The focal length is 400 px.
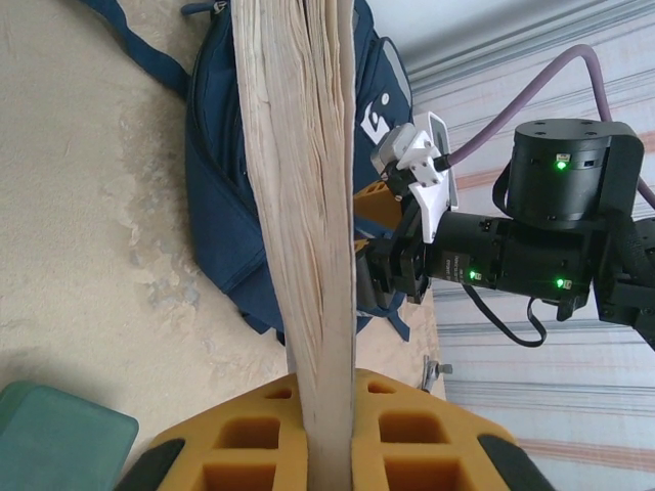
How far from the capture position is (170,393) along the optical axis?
0.279 meters

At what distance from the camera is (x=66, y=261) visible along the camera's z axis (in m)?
0.234

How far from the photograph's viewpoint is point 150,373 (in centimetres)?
26.9

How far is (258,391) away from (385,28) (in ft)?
2.777

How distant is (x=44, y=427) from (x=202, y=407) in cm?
12.1

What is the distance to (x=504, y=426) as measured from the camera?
77.6cm

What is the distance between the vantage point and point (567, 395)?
2.356ft

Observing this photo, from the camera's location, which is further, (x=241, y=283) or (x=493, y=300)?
(x=493, y=300)

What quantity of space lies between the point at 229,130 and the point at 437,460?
29.2 centimetres

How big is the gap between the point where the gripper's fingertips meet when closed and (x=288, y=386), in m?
0.015

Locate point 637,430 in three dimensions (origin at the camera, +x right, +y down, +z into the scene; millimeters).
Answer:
(528, 315, 665)

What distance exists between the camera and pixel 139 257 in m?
0.274

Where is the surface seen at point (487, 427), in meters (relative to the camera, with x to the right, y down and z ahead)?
(0.027, 0.030, 0.065)

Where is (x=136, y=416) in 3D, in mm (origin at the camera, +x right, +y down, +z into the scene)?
(-121, 113, 256)

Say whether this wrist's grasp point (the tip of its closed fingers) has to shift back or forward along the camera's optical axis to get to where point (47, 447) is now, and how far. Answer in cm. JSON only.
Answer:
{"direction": "forward", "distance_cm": 9.9}

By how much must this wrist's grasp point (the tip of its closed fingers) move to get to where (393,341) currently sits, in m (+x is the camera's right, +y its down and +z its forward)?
(0.105, 0.113, 0.505)

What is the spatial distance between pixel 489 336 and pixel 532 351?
0.261 feet

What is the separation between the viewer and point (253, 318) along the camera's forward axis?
34.4cm

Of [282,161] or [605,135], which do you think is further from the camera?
[605,135]

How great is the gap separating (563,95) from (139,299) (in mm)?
785

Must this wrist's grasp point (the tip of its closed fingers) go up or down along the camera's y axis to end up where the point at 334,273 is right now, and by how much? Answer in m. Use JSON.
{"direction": "up", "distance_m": 0.029}

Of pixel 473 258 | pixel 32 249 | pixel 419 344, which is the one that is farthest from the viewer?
pixel 419 344

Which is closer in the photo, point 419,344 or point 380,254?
point 380,254

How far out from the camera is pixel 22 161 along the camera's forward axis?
0.222 metres

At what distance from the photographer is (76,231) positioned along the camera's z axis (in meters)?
0.241

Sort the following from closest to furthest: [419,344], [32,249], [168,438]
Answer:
[168,438] → [32,249] → [419,344]

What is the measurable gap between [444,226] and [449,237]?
0.010 m
